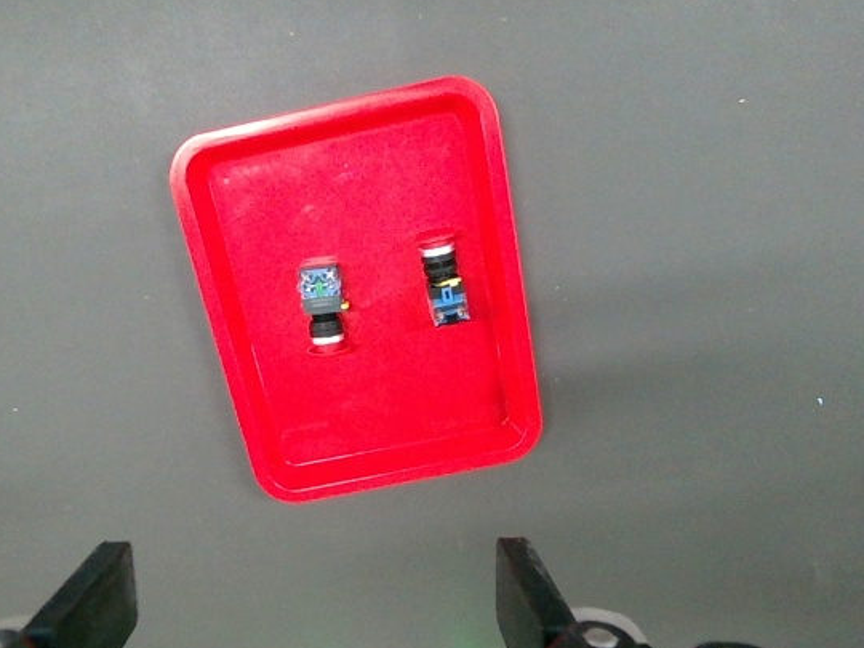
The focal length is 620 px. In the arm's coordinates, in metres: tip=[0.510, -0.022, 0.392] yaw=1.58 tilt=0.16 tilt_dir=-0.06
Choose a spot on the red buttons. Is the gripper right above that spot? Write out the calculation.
Red buttons: at (322, 306)
Where the gripper would land: (350, 304)
Offset right in the image ~ -0.022 m
Offset up in the image ~ 0.005 m
Image right, in the arm's axes = (cos(yaw), sin(yaw)) = (cos(1.58), sin(1.58)) = (-0.009, 1.000)
Image up, in the arm's axes = (-sin(yaw), cos(yaw)) = (-1.000, -0.009)
Move = offset right * image right + offset up * image up = -0.022 * (-0.009, 1.000) + 0.005 * (-1.000, -0.009) = (-0.005, -0.022) m
Goal = tip + move = (0.510, -0.022) + (-0.005, -0.022) = (0.505, -0.044) m
Length of the move = sqrt((-0.005)**2 + (-0.022)**2) = 0.023 m
Lined up (within 0.02 m)? 0.023 >= 0.02, so no
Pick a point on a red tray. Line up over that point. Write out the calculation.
Red tray: at (368, 421)
Where the gripper would land: (350, 304)
Offset right in the image ~ 0.015 m
Offset up in the image ~ -0.112 m
Image right, in the arm's axes = (cos(yaw), sin(yaw)) = (cos(1.58), sin(1.58)) = (-0.009, 1.000)
Image up, in the arm's axes = (-sin(yaw), cos(yaw)) = (-1.000, -0.009)
Move = offset right * image right + offset up * image up = 0.015 * (-0.009, 1.000) + (-0.112) * (-1.000, -0.009) = (0.112, 0.016) m
Goal = tip + move = (0.510, -0.022) + (0.112, 0.016) = (0.622, -0.006) m
Length of the move = sqrt(0.112**2 + 0.016**2) = 0.113 m
Already lined up (within 0.02 m)? 0.113 >= 0.02, so no
